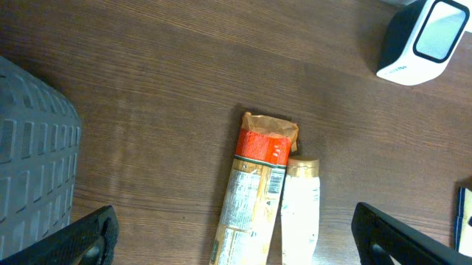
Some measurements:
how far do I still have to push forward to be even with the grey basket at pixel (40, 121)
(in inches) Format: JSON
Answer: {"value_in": 4.0}
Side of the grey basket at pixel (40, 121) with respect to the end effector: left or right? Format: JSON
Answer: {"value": "left"}
